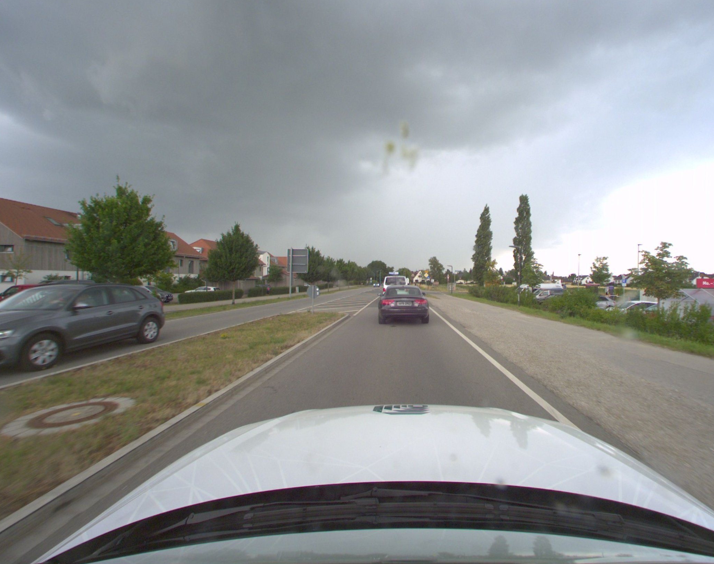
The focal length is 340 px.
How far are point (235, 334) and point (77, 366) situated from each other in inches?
148

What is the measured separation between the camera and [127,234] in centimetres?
1759

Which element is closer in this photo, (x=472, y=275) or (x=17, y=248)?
(x=17, y=248)

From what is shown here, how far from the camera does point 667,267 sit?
1420 centimetres

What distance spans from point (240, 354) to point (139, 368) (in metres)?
1.64

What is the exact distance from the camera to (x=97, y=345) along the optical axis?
26.8 feet

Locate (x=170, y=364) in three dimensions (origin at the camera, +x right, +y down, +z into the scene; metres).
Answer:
(-3.33, 1.47, 6.57)

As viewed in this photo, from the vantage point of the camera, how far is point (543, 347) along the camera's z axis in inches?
304

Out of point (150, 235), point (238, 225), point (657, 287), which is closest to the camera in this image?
point (657, 287)

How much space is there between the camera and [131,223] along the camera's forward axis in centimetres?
1833

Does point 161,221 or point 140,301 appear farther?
point 161,221

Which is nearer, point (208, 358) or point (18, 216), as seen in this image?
point (208, 358)

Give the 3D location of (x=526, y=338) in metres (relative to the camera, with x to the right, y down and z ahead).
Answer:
(4.78, 1.57, 8.94)

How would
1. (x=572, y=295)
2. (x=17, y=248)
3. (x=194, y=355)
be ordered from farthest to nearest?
1. (x=17, y=248)
2. (x=572, y=295)
3. (x=194, y=355)

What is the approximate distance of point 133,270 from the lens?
1806cm

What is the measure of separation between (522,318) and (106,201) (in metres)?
21.2

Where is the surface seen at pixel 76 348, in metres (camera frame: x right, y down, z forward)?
(-5.60, 1.33, 7.55)

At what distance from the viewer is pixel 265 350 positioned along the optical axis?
7.29 metres

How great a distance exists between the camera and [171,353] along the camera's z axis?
7.49m

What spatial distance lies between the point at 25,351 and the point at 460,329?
9.61m

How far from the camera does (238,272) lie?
97.0 feet

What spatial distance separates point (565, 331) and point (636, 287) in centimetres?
963

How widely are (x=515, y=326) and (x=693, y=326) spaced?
7.00 meters
